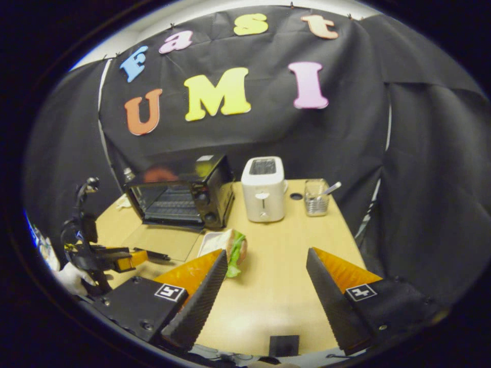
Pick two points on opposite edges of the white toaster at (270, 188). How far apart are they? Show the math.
Real size ≈ 12.2 cm
Edge pixels: (243, 192), (286, 186)
Size in pixels = √((286 - 243)² + (192 - 186)²) = 43 px
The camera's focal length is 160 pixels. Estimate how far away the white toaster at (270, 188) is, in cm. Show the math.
Depth = focal length · real size / size in pixels = 160 · 12.2 / 43 = 45.4 cm
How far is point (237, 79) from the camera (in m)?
0.629
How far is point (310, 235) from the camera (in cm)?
43.6
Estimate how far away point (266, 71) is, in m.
0.597
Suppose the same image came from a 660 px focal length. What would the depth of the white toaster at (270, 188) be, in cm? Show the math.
Depth = focal length · real size / size in pixels = 660 · 12.2 / 43 = 187.3 cm
